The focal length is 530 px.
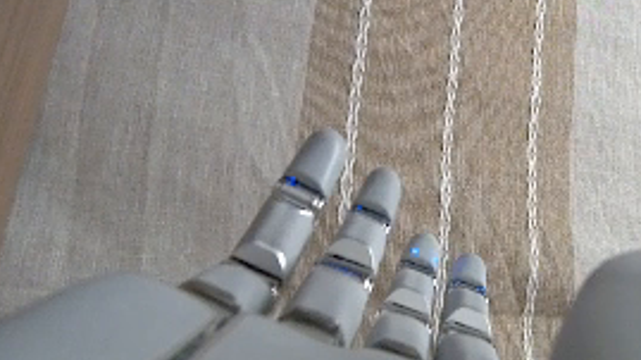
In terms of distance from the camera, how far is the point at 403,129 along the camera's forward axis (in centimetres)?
59.2

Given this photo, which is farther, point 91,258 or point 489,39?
point 489,39

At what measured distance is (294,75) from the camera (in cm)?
60.1

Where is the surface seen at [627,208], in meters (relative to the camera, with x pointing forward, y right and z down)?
(0.590, 0.382, 0.031)

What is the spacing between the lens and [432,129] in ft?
1.951

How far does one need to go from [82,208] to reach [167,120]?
0.105 meters

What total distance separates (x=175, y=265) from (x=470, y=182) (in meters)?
0.308

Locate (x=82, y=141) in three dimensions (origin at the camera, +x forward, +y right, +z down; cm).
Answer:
(57.7, -20.6, -2.9)

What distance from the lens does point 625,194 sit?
0.594 m

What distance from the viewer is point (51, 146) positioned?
0.575m

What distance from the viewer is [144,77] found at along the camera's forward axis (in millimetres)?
592

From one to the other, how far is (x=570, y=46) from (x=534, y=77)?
0.231ft

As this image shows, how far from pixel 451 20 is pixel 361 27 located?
10.9cm

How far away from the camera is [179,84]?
59.2 centimetres

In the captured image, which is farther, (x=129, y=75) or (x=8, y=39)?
(x=129, y=75)

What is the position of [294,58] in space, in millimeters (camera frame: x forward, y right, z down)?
(604, -19, -118)

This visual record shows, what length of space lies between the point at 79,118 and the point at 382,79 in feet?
0.945

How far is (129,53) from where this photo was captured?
0.597 metres

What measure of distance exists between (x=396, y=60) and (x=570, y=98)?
22.3cm

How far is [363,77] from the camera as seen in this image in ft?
1.981
